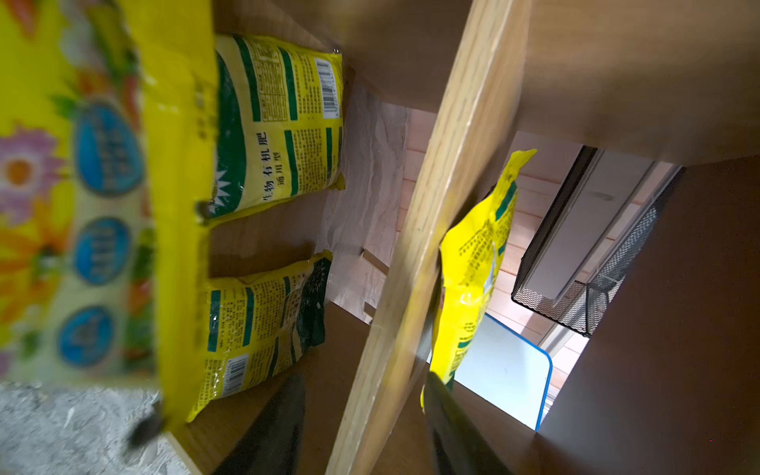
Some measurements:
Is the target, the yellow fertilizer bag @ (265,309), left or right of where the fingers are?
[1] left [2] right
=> 1
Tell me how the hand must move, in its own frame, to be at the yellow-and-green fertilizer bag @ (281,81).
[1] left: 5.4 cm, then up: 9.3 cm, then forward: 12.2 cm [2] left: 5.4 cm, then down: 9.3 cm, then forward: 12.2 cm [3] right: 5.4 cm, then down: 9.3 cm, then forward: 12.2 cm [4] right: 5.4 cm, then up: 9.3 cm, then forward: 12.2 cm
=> 1
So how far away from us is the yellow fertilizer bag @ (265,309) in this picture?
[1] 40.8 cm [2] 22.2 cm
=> 2
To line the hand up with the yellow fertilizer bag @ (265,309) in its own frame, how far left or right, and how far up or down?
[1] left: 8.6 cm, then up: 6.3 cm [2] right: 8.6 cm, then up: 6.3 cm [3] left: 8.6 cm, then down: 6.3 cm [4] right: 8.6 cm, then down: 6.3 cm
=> 3
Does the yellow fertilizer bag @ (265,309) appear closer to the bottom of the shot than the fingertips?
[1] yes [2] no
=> 2
